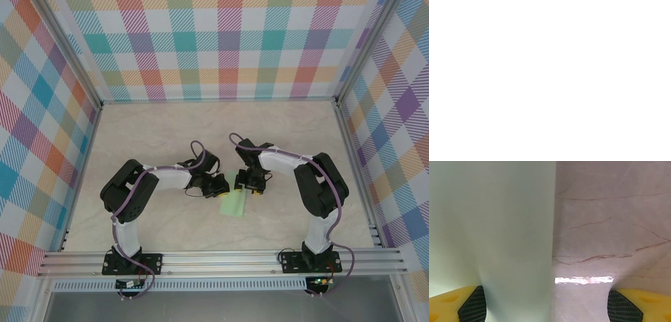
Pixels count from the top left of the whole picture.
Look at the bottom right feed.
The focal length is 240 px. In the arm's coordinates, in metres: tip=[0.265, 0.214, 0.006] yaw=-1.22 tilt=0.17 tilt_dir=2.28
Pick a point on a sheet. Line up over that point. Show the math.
Sheet: pixel (457, 169)
Going straight down, the gripper lands at: (549, 295)
Offset right in the picture ~ -0.027 m
Offset up in the picture ~ 0.051 m
Picture right, in the arm's axes = (cos(yaw), sin(yaw)) = (cos(-1.22), sin(-1.22)) = (0.344, -0.939)
Picture up, in the arm's axes = (-sin(yaw), cos(yaw)) = (0.939, 0.344)
Move = offset right * picture right + offset up * picture up = -0.027 * (0.344, -0.939) + 0.051 * (0.939, 0.344) = (0.039, 0.043) m
Goal = tip + move = (0.265, 0.214) + (0.039, 0.043) = (0.304, 0.257) m
Distance to move = sqrt(0.039**2 + 0.043**2) = 0.058 m
Already lined up (within 0.02 m)? 0.058 >= 0.02, so no
